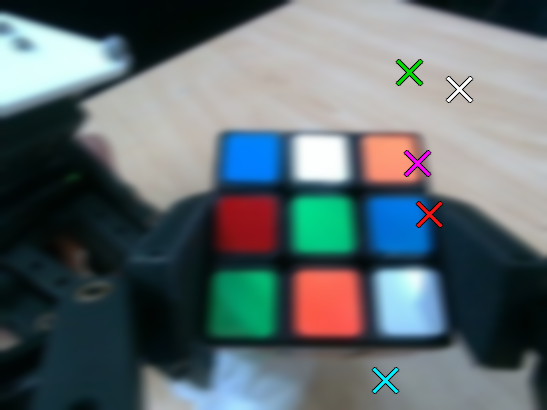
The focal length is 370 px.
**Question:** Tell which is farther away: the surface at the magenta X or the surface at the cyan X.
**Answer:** The surface at the cyan X.

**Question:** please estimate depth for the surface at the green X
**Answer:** Roughly 334 mm.

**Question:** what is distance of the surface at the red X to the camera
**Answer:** Roughly 82 mm.

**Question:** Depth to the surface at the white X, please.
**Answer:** Roughly 303 mm.

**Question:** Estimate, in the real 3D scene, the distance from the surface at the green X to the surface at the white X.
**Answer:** Roughly 50 mm.

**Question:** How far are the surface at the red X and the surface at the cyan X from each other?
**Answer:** Roughly 121 mm.

